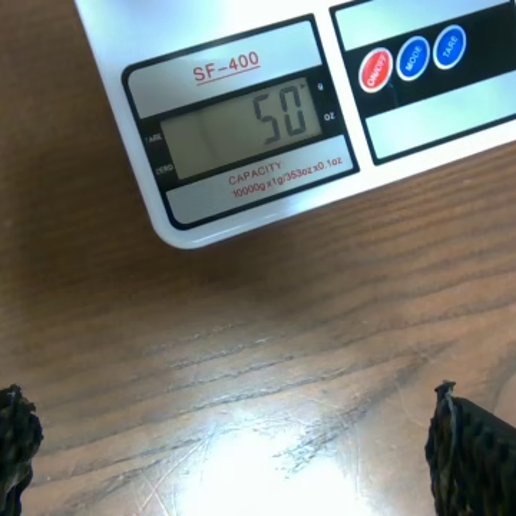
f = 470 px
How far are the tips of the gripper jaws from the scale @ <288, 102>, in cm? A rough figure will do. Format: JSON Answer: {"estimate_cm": 11}
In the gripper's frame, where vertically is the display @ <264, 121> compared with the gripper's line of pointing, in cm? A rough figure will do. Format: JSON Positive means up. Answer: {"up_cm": 5}
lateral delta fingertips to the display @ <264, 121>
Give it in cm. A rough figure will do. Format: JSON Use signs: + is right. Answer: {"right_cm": 1}
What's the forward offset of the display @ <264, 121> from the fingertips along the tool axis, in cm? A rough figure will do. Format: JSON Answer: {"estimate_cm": 9}
